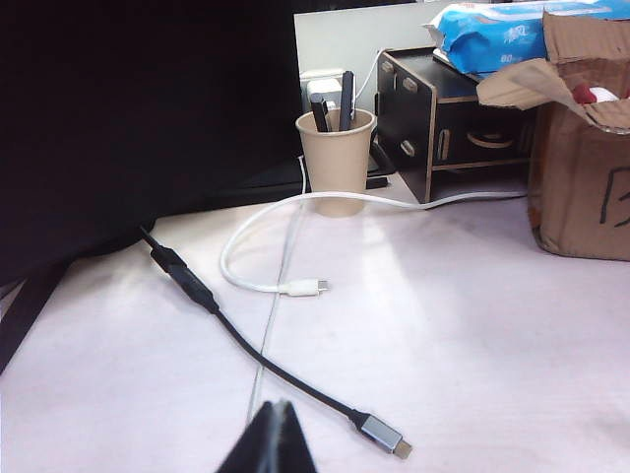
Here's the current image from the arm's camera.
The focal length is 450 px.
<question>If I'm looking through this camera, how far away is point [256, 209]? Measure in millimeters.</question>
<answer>Somewhere near 479 millimeters.</answer>
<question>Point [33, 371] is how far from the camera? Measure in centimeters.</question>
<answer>Roughly 30.4 centimeters from the viewpoint.</answer>
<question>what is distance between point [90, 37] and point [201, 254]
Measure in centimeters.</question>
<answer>Roughly 19.2 centimeters.</answer>
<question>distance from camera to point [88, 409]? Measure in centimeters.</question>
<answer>Maybe 27.5 centimeters.</answer>
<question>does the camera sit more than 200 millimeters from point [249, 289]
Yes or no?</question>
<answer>Yes</answer>
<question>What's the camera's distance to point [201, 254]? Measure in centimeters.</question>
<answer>About 41.2 centimeters.</answer>
